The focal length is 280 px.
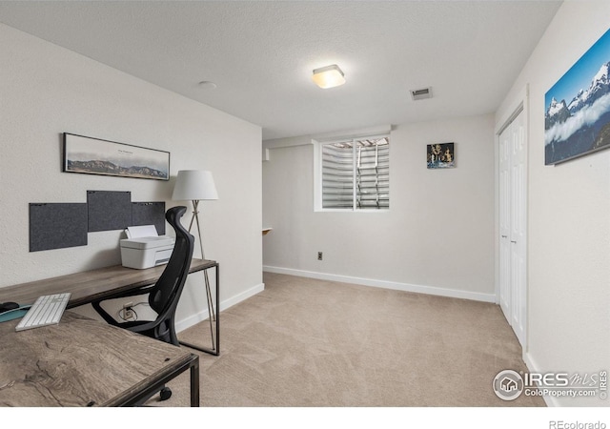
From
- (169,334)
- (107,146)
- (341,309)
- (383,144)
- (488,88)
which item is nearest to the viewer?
(169,334)

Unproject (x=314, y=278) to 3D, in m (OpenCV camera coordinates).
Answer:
(0.15, 1.06, 4.70)

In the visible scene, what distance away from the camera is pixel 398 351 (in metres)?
2.40

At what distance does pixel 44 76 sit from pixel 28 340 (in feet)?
5.71

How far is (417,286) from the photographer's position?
12.9ft

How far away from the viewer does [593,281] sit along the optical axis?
1263 millimetres

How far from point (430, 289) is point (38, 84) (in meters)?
4.38

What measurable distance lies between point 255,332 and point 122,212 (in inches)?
63.1

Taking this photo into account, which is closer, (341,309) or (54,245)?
(54,245)

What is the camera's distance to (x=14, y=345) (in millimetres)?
1021

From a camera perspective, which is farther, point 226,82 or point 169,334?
point 226,82

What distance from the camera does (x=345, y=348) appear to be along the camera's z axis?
2.45 metres

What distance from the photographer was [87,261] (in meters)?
2.11

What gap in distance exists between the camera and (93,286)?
5.57ft

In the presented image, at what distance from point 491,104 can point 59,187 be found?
159 inches

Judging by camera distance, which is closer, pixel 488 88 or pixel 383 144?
pixel 488 88

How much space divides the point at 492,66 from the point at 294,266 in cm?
377

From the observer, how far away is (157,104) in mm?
2600

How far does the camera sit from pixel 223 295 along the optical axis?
3381 mm

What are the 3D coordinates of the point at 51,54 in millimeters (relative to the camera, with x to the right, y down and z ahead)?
(-1699, -1072, 1913)

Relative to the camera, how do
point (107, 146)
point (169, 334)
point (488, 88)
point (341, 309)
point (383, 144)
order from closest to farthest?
1. point (169, 334)
2. point (107, 146)
3. point (488, 88)
4. point (341, 309)
5. point (383, 144)

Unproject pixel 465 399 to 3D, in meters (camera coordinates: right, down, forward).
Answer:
(1.01, 1.17, 1.79)

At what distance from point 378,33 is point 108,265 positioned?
8.45 ft
